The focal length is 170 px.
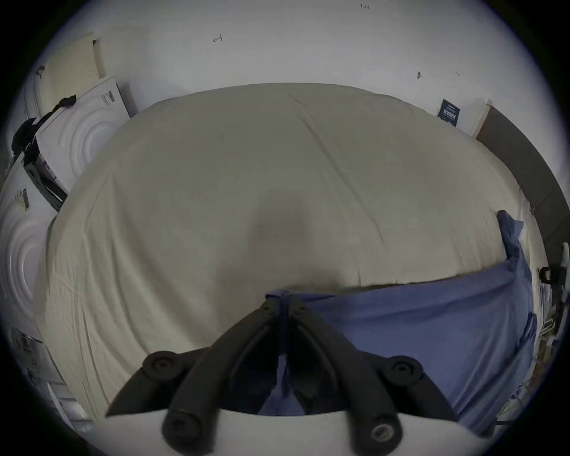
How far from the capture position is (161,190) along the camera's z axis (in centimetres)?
18.0

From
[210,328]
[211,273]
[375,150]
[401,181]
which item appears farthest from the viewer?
[375,150]

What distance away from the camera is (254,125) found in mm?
257

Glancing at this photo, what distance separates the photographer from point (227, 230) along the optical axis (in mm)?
147

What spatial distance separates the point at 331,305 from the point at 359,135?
272 millimetres

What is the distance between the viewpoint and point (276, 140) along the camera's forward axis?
0.225 m

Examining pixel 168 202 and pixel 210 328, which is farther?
pixel 168 202

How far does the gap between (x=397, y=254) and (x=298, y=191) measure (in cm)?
11.5

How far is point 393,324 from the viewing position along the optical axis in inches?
4.11

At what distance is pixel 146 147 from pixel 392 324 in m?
0.487

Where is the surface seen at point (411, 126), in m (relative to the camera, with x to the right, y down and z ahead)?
(0.331, -0.269, 0.308)

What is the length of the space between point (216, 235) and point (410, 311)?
186mm

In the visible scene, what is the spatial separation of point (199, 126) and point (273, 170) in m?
0.235

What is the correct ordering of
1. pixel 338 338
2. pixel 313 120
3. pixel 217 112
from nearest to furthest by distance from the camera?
pixel 338 338 → pixel 313 120 → pixel 217 112

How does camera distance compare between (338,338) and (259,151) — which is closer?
(338,338)

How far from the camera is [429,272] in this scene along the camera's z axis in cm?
12.1

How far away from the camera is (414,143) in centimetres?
25.2

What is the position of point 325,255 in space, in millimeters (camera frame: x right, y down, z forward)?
(33, 22, 135)

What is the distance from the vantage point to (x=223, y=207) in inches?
6.33

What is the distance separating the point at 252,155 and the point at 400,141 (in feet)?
0.914

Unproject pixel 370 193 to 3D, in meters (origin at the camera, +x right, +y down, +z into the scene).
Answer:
(0.095, -0.040, 0.170)

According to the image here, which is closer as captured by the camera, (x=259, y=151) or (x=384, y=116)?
(x=259, y=151)

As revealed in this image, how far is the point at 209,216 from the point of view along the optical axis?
156 millimetres
